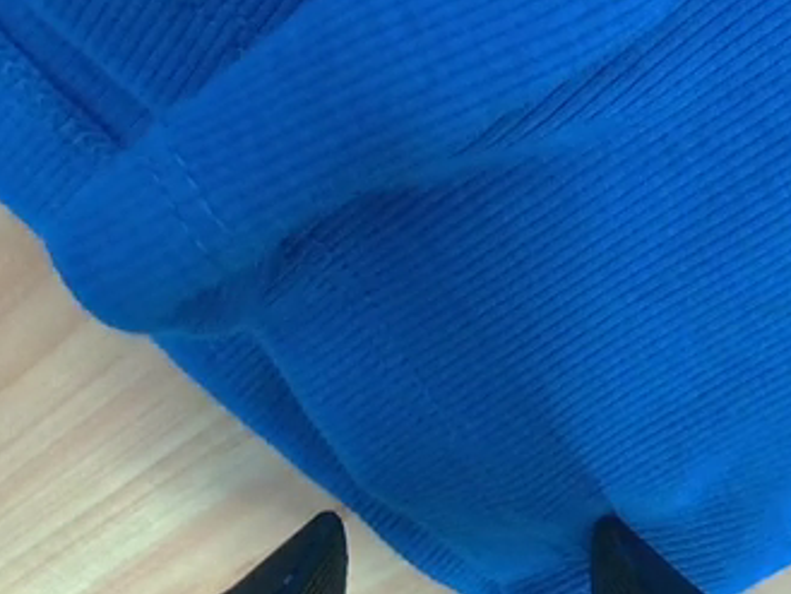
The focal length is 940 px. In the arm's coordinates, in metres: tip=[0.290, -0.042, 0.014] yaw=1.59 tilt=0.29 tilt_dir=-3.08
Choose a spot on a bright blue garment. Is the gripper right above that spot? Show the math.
Bright blue garment: at (698, 191)
Going straight down, the gripper lands at: (465, 542)
Gap right in the image: about 0.029 m
Gap up in the image: about 0.057 m
Image right, in the arm's axes = (cos(yaw), sin(yaw)) = (cos(1.59), sin(1.59)) = (-0.019, 1.000)
Image up, in the arm's axes = (-sin(yaw), cos(yaw)) = (-1.000, -0.019)
Move = gap right * image right + gap up * image up = 0.029 * (-0.019, 1.000) + 0.057 * (-1.000, -0.019) = (-0.058, 0.028) m
Target = tip + move = (0.290, -0.042) + (-0.058, 0.028) = (0.232, -0.014) m
Distance to move = sqrt((-0.058)^2 + 0.028^2) = 0.064 m
Lined up (within 0.02 m)? 0.064 >= 0.02, so no
